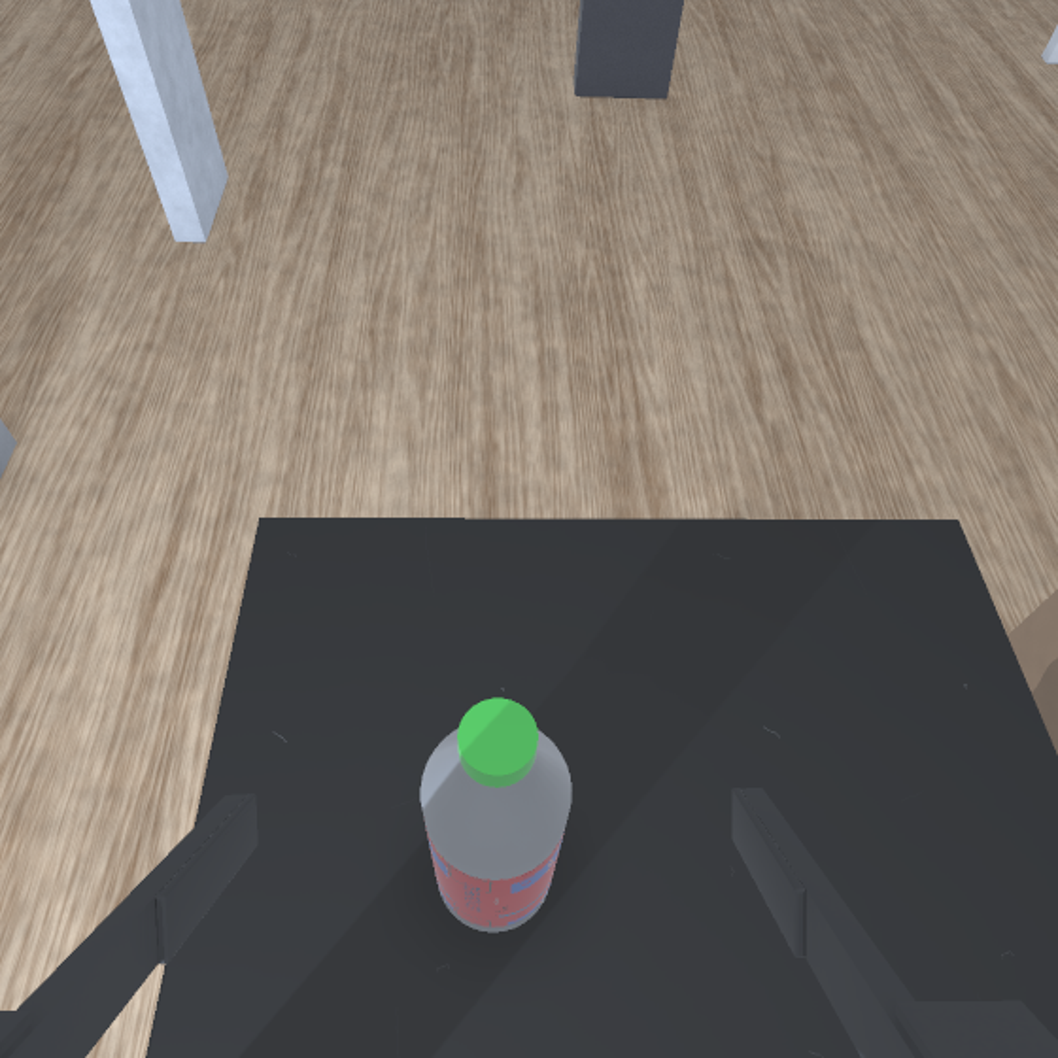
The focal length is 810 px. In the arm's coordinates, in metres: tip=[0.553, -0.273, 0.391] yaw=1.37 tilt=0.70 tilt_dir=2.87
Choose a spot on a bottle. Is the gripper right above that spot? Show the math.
Bottle: at (495, 815)
Spot straight below the gripper: (489, 1003)
Error right in the image ≈ 0.001 m
Error up in the image ≈ 0.047 m
Image right, in the arm's axes = (cos(yaw), sin(yaw)) = (cos(1.37), sin(1.37)) = (0.199, 0.980)
Image up, in the arm's axes = (-sin(yaw), cos(yaw)) = (-0.980, 0.199)
Move = error right × image right + error up × image up = 0.001 × (0.199, 0.980) + 0.047 × (-0.980, 0.199) = (-0.046, 0.010) m
New position = tip + move = (0.553, -0.273) + (-0.046, 0.010) = (0.507, -0.263) m
Distance to move = √((-0.046)² + 0.010²) = 0.047 m
Lined up (within 0.02 m)? 0.047 ≥ 0.02, so no
